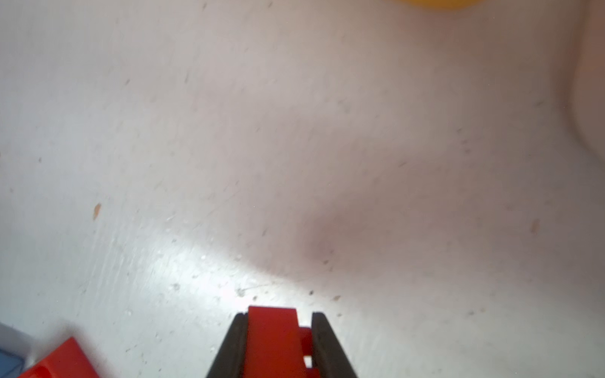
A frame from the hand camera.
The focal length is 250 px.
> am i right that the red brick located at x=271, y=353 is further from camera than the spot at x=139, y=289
no
